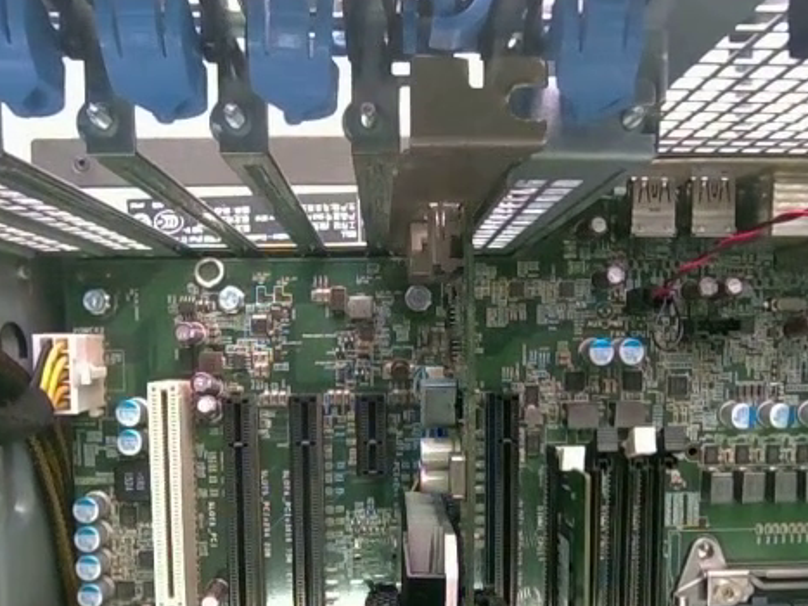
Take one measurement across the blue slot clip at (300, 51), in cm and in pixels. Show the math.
True size ≈ 1.1 cm
Opposite edges: (245, 54), (332, 50)
Size in pixels = √((332 - 245)² + (54 - 50)²) = 87 px
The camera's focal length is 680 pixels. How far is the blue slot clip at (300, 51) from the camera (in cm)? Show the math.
Depth = focal length · true size / size in pixels = 680 · 1.1 / 87 = 8.6 cm
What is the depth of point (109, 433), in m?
0.212
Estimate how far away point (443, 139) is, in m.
0.104
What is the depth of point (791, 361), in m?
0.218
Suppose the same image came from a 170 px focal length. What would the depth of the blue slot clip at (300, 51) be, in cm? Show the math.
Depth = focal length · true size / size in pixels = 170 · 1.1 / 87 = 2.1 cm
